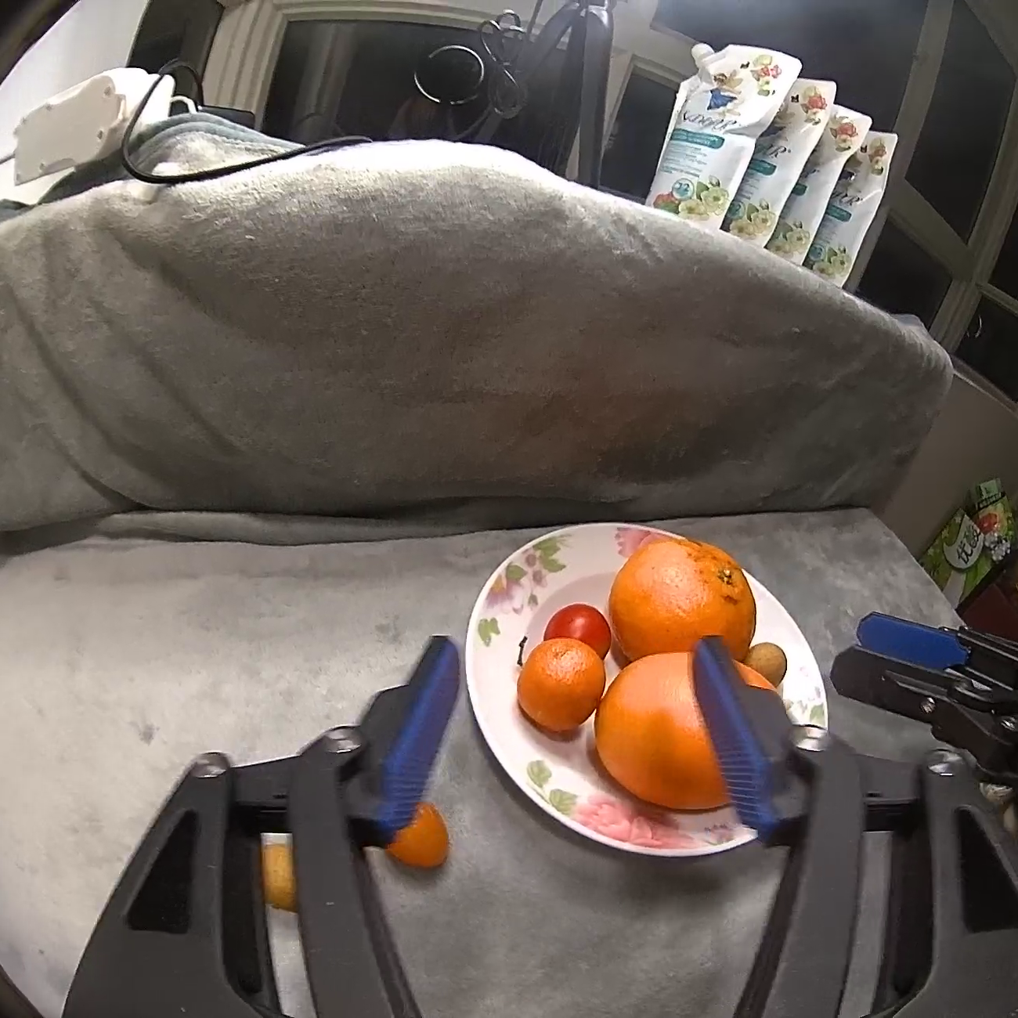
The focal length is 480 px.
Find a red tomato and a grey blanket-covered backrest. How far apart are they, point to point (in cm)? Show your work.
Red tomato: pixel (577, 626), depth ≈ 20.9 cm
Grey blanket-covered backrest: pixel (430, 328), depth ≈ 18.5 cm
Gap in the image plane ≈ 14.2 cm
Depth gap = 20.9 − 18.5 = 2.4 cm
Total distance = √(gap in the image plane² + depth gap²) = √(14.2² + 2.4²) = 14.4 cm
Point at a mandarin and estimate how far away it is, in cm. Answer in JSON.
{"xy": [561, 683], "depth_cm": 17.1}
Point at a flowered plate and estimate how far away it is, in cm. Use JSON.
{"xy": [499, 626], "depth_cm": 20.5}
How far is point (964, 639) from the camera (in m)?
0.17
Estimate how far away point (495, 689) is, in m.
0.18
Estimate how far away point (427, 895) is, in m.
0.13
